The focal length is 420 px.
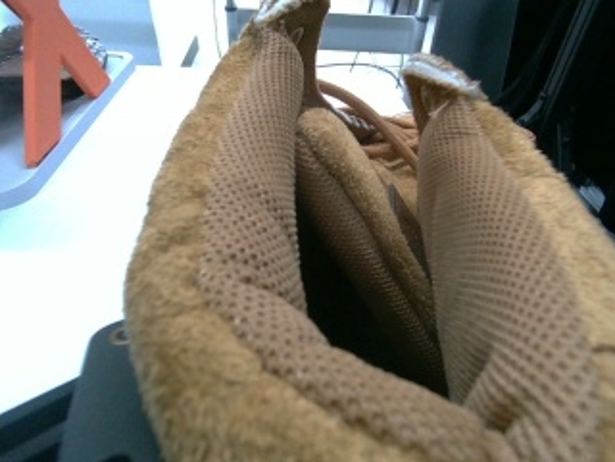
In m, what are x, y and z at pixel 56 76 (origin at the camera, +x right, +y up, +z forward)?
(-0.174, 0.108, 0.296)

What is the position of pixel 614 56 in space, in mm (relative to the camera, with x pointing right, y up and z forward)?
(782, 444, 1025)

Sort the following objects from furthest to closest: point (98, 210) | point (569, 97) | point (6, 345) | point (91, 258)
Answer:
1. point (569, 97)
2. point (98, 210)
3. point (91, 258)
4. point (6, 345)

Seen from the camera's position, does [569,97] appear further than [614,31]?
Yes

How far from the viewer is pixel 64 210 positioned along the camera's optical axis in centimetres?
26.6

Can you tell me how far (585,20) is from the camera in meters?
0.996

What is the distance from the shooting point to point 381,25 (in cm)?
162.4

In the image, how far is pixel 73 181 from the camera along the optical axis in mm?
289

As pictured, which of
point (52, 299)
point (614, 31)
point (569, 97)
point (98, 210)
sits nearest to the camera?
point (52, 299)

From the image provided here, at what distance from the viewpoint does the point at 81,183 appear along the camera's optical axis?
0.287 m

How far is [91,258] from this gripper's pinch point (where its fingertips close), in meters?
0.182

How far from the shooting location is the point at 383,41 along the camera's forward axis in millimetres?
1660

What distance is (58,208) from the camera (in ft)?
0.875

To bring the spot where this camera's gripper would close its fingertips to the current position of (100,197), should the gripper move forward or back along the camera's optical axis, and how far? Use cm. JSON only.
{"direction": "forward", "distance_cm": 16.5}

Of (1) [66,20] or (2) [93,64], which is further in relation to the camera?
(2) [93,64]

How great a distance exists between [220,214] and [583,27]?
127.9 cm

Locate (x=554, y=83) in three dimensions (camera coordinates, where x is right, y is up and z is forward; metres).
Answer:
(0.677, 0.403, 1.111)

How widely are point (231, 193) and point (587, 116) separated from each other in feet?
4.479

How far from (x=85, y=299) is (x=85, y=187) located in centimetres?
10.1

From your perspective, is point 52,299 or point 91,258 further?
point 91,258

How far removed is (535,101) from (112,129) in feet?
4.308

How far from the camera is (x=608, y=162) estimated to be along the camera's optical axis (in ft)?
3.654

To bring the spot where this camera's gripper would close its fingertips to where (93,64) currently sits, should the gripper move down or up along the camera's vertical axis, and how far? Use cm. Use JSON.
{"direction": "up", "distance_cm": 14.4}

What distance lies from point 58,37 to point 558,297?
352mm

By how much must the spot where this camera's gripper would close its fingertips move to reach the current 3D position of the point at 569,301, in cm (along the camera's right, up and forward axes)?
(2.0, -0.3, -6.0)

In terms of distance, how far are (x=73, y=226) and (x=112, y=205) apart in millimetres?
26

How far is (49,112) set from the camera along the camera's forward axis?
28.8 cm
